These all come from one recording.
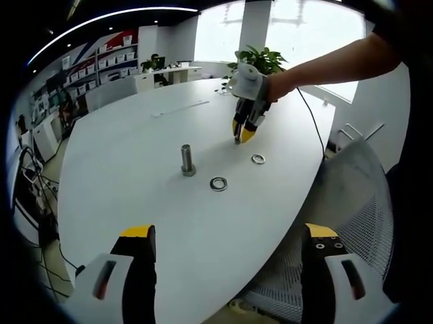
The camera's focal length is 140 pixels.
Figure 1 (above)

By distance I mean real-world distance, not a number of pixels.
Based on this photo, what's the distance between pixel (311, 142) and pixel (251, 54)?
~697 mm
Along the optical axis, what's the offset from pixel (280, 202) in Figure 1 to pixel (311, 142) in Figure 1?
~202 mm
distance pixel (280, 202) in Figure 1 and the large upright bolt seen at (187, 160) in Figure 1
~198 mm
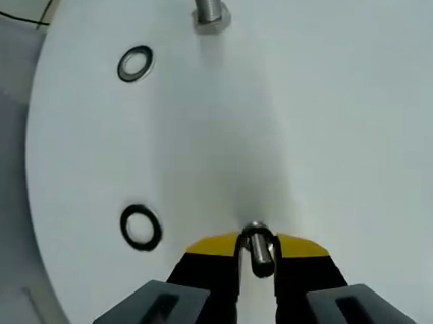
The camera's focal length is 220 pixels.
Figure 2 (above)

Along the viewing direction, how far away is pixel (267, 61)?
~145 mm
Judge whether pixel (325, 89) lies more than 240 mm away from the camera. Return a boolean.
False
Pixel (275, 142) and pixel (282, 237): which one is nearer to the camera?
Pixel (282, 237)
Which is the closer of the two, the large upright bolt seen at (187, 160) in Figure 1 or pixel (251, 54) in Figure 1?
The large upright bolt seen at (187, 160) in Figure 1
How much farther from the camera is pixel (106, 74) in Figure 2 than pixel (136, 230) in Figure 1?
74 mm
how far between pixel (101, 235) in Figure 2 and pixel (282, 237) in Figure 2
~136 mm
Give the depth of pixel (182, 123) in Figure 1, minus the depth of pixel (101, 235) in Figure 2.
323 mm
